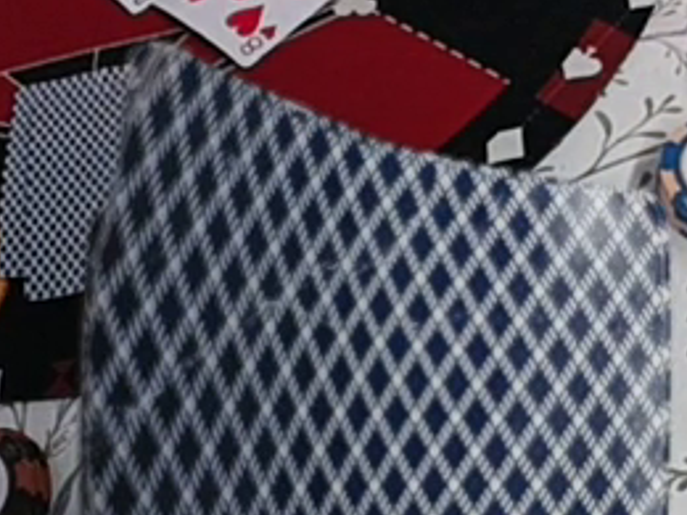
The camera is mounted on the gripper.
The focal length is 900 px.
Where along the depth axis is the surface at [661, 104], counting from the camera in mm? Just the number. 282
Please tell me the depth of the surface at [439, 363] as seen from the camera. Measure in mm. Just the number. 72
How far is the surface at [167, 14] from me, looking through this camera in mm? Just the number. 341
Check whether the surface at [667, 165] lies at a greater depth than the surface at [157, 112]. Yes.
Guess how far the surface at [458, 167] is from the lens. Measure in mm. Just the number. 75
Estimate depth: the surface at [307, 376]. Measure in mm. Just the number. 67
what's the real distance the surface at [439, 363] to the surface at [667, 165]
Measure in mm. Just the number. 203
What is the direct line distance between the surface at [167, 14] and the surface at [307, 376] in mm? Just the number. 300
